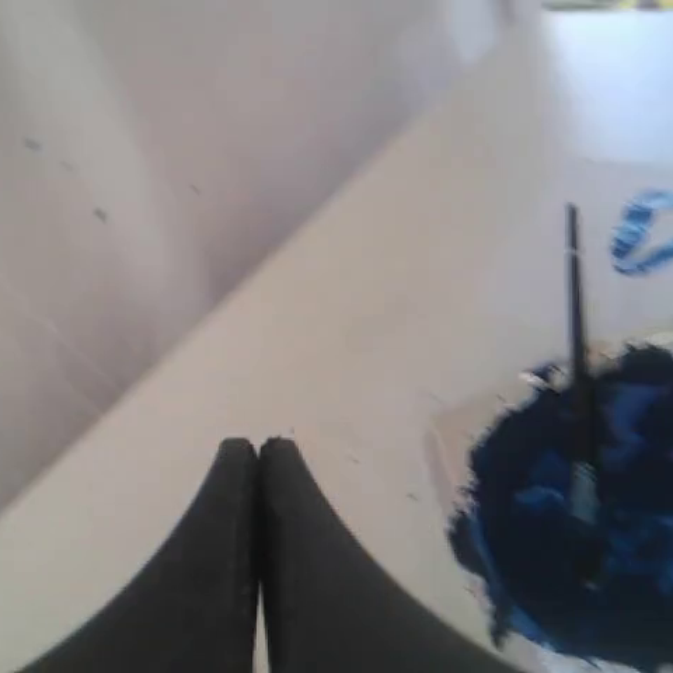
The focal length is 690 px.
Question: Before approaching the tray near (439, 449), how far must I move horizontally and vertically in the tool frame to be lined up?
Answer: right 144 millimeters and down 214 millimeters

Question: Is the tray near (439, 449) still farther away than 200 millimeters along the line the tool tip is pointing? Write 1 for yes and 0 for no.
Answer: 1

